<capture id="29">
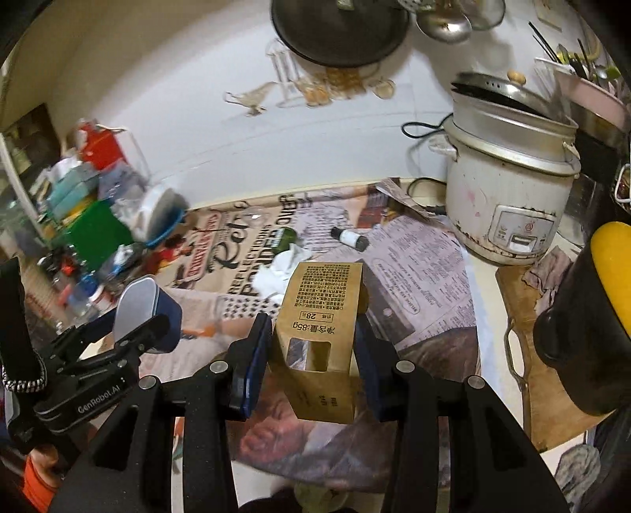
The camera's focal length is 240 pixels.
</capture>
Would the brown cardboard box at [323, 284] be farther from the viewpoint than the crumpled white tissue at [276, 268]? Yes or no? No.
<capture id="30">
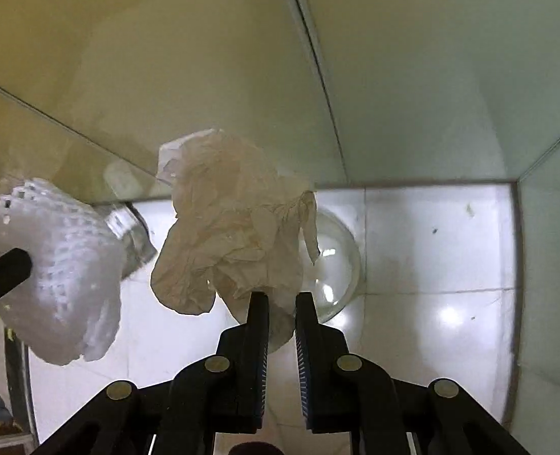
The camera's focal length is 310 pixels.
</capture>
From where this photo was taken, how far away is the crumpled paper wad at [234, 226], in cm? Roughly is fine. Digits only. 11
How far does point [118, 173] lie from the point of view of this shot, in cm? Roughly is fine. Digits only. 51
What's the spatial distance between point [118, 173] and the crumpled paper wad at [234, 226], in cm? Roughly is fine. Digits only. 49
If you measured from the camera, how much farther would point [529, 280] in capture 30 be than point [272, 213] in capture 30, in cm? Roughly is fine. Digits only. 29
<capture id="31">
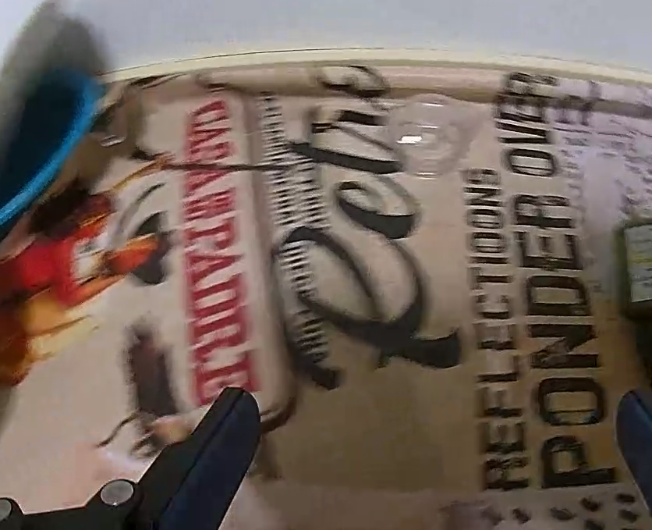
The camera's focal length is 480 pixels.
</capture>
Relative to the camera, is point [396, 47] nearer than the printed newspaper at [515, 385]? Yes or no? No.
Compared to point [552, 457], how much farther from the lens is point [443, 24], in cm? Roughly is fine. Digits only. 11
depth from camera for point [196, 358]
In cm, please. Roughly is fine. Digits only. 25
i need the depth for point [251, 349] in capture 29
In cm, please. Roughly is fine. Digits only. 9
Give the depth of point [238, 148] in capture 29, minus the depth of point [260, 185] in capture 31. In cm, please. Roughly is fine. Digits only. 21
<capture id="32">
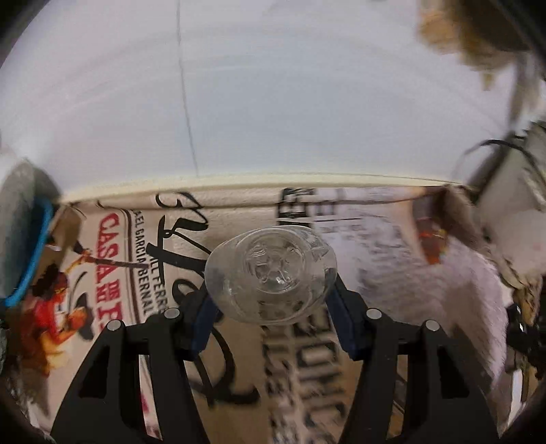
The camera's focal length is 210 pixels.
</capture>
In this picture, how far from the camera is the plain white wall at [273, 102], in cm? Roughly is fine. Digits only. 15
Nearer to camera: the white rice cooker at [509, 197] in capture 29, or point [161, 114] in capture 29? white rice cooker at [509, 197] in capture 29
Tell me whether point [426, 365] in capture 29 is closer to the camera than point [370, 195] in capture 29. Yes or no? Yes.
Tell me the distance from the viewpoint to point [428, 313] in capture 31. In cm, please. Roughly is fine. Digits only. 25
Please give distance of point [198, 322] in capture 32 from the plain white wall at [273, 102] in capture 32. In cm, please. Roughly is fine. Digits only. 16
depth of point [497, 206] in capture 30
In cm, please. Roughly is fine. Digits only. 50
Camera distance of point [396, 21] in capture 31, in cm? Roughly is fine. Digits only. 30
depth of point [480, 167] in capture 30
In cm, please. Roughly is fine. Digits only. 43
